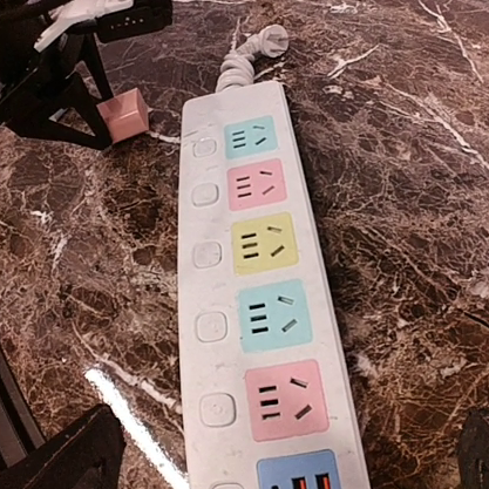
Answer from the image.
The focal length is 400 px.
How far is the white power strip at (260, 301) in front of your fingers, counting only the gripper's forward direction?
[1] 99 mm
[2] 46 mm
1
left or right of the gripper, the white power strip at (260, 301)?
[1] right
[2] left
2
